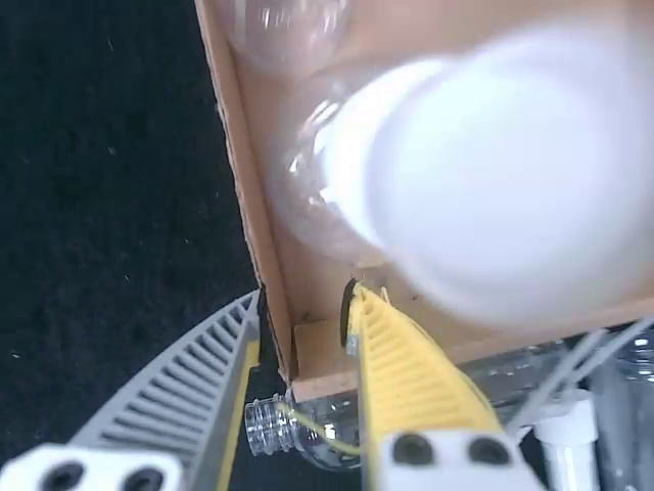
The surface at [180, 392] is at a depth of 0.094 meters.
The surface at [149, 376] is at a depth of 0.096 meters.
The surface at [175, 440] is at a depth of 0.083 meters.
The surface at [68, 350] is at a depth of 0.186 meters.
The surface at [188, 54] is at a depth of 0.181 meters.
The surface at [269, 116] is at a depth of 0.183 meters.
